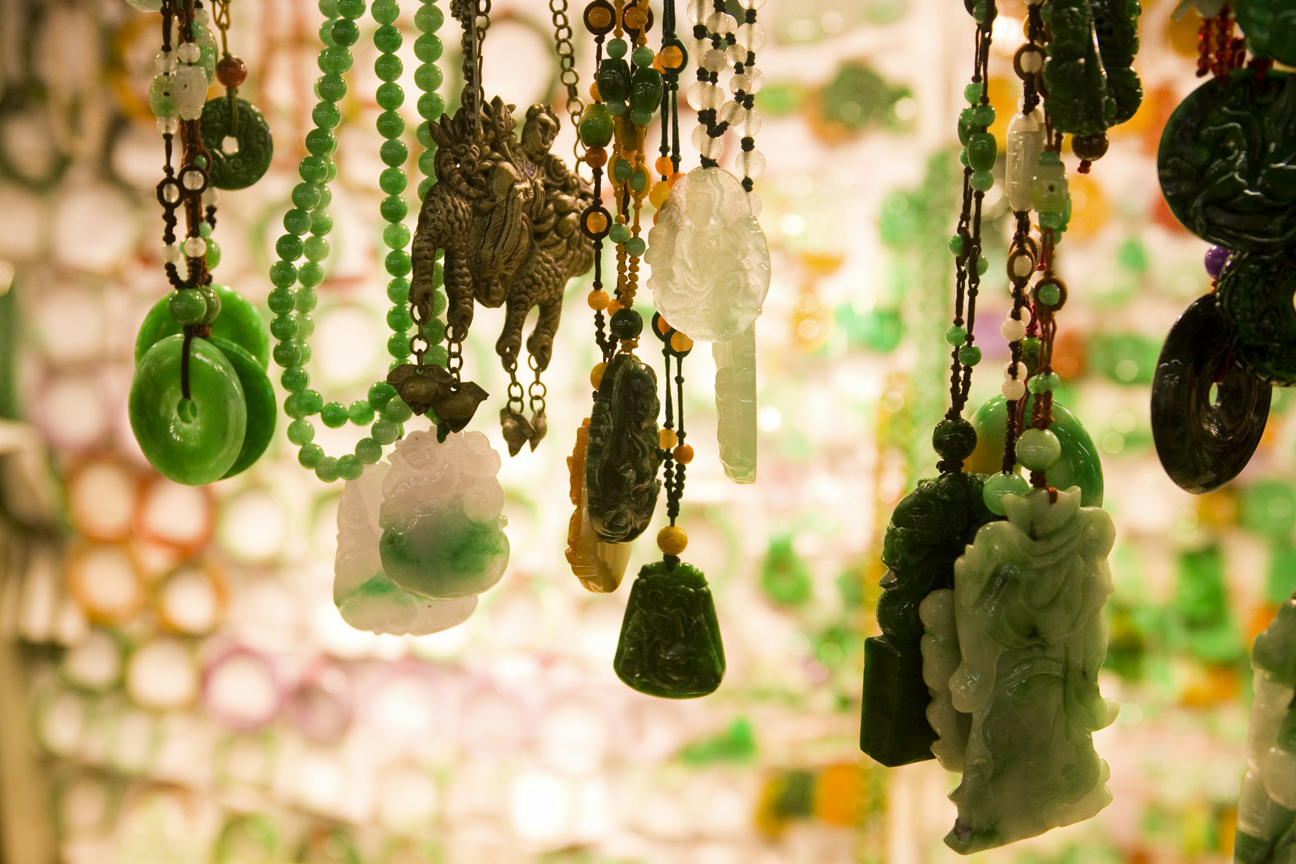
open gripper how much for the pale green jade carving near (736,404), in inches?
0.3 in.
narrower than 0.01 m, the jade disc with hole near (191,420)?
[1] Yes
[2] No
2
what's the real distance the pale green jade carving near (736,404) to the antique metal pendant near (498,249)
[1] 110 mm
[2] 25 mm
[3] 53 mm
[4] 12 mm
3
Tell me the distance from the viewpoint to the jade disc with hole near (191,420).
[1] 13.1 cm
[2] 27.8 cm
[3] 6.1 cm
2
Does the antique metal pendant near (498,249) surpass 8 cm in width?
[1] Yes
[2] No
2
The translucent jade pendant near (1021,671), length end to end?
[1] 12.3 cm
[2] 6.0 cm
2
